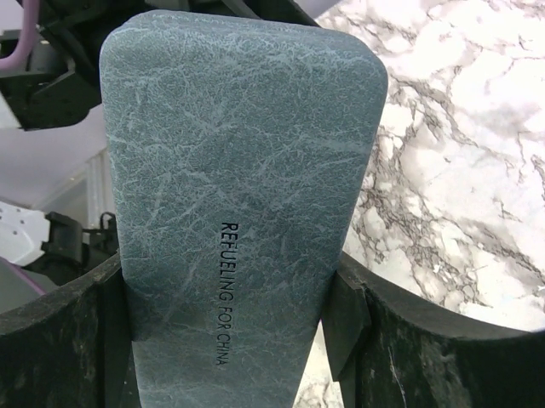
The depth of the spot at (x=9, y=302) is 0.719 m.
The depth of the spot at (x=12, y=108) is 0.289 m.
The depth of the spot at (x=127, y=132) is 0.085 m.
